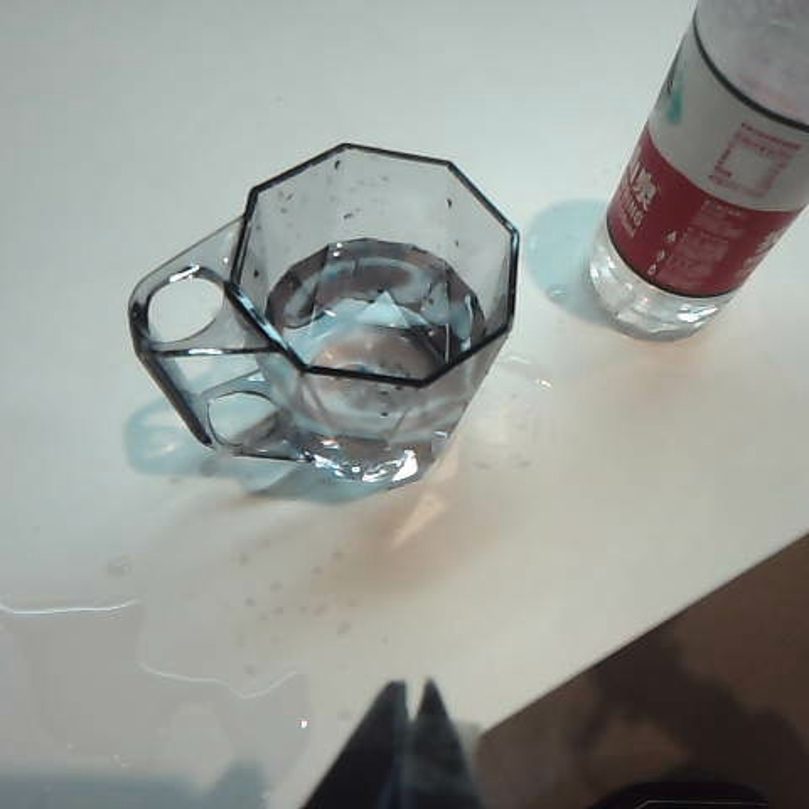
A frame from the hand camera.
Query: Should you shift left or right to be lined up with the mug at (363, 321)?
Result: left
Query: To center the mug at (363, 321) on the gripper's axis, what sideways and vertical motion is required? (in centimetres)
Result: left 4.2 cm; down 3.9 cm
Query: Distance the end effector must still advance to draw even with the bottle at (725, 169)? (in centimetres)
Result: 18.9 cm
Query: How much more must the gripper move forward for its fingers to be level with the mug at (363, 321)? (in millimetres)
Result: 219 mm
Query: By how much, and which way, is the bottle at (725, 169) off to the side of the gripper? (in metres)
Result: right 0.084 m
